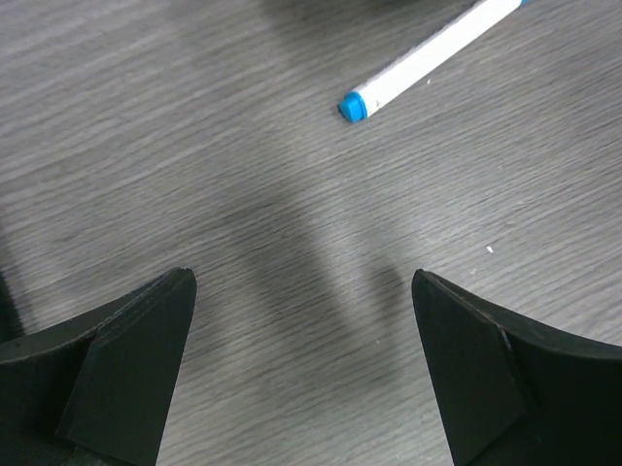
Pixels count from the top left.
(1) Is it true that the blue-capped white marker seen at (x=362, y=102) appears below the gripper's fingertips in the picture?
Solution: no
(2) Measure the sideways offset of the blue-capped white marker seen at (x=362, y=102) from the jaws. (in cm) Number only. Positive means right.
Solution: 2.4
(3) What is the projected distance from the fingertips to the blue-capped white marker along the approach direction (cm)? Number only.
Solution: 5.7
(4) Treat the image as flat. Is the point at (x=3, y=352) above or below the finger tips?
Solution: below
